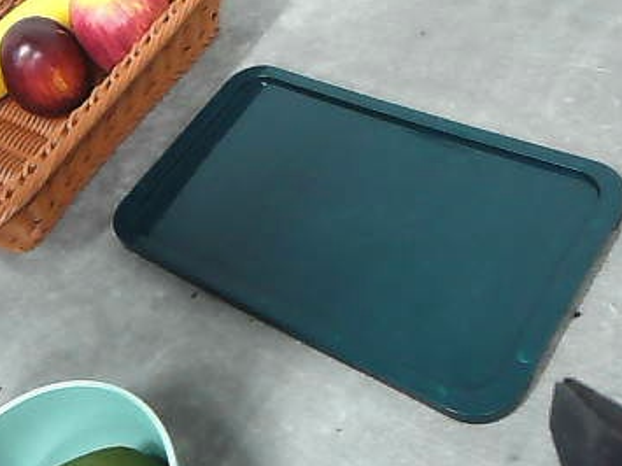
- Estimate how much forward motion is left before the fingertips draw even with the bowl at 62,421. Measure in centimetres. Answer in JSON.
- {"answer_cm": 21.3}
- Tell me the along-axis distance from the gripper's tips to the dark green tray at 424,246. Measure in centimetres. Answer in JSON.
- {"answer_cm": 28.7}
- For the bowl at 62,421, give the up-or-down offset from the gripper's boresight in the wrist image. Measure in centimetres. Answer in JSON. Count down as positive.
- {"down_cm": 15.6}
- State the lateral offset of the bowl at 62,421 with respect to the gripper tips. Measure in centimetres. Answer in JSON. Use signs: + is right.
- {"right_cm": -9.5}
